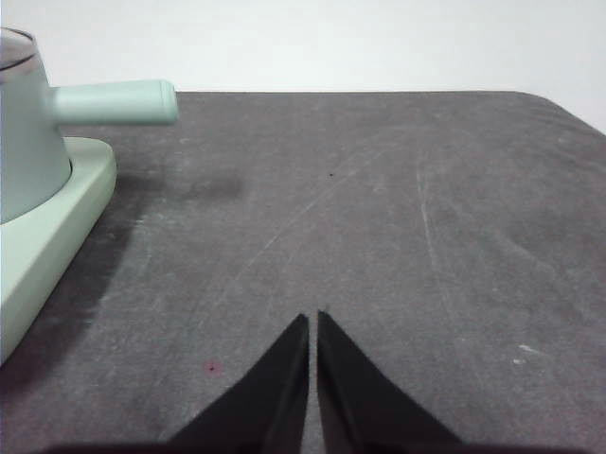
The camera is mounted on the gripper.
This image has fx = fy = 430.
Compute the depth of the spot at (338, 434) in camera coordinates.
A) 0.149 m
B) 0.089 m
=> B) 0.089 m
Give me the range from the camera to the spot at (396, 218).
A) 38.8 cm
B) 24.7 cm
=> A) 38.8 cm
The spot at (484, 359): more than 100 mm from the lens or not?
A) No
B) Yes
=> B) Yes
